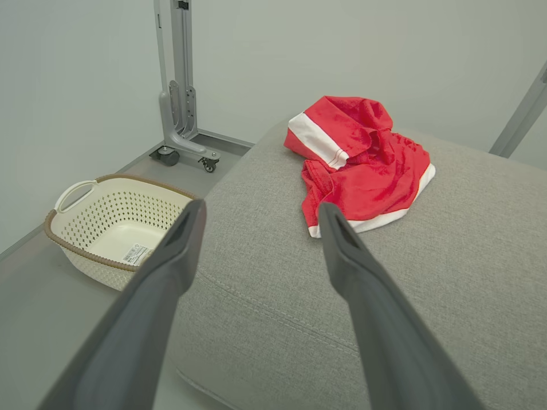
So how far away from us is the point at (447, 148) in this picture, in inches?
Approximately 20.3 in.
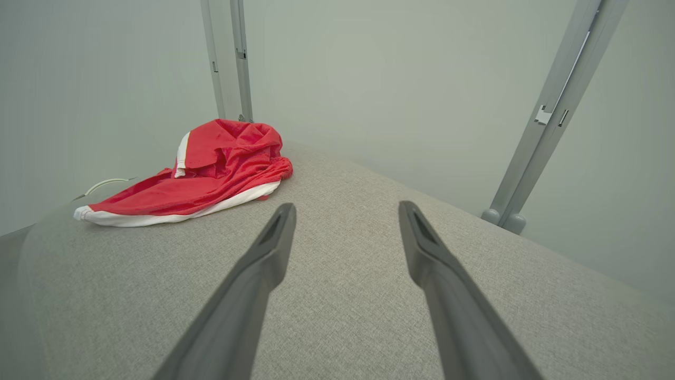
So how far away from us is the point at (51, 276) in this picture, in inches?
Approximately 10.6 in.
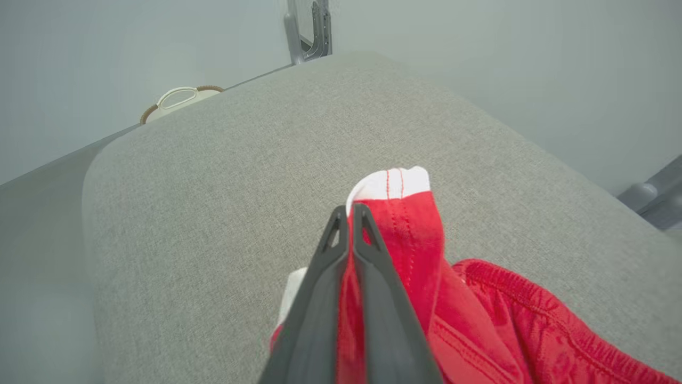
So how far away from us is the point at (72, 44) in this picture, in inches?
Approximately 22.9 in.
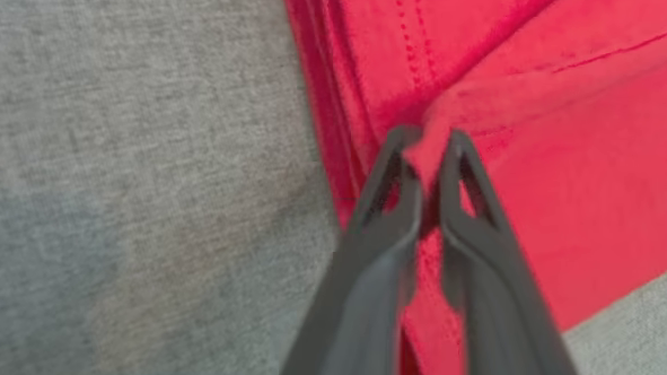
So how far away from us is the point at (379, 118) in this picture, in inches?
Approximately 4.6 in.
